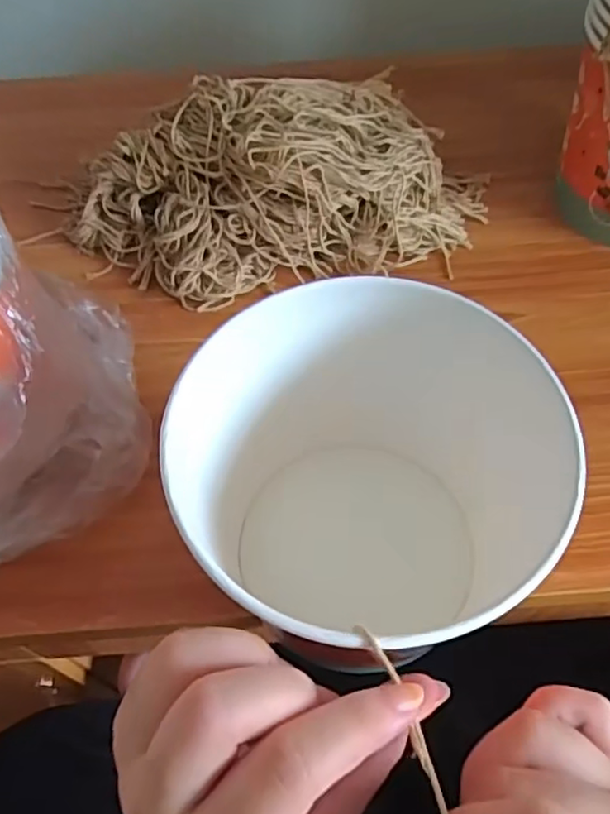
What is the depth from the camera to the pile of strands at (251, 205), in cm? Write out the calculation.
Edge pixels: (69, 202), (484, 191)
Physical size across the view ≈ 30.9 cm
Size in the image = √((484 − 69)² + (202 − 191)²) = 415 px
Focal length ≈ 630 px
Depth = focal length × physical size ÷ size in the image = 630 × 30.9 ÷ 415 = 46.9 cm
